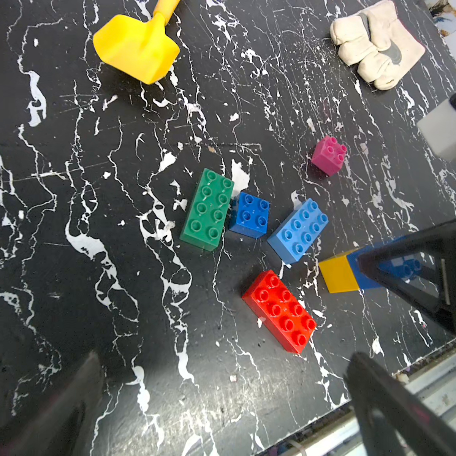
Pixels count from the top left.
> Would a block dropped immediately to the image-left of the pink brick at (329, 155) crowd the space between the pink brick at (329, 155) and the green brick at (207, 209)?
yes
> Panning a tight window horizontally from the pink brick at (329, 155) toward the green brick at (207, 209): is that a pan to the left or right?
left
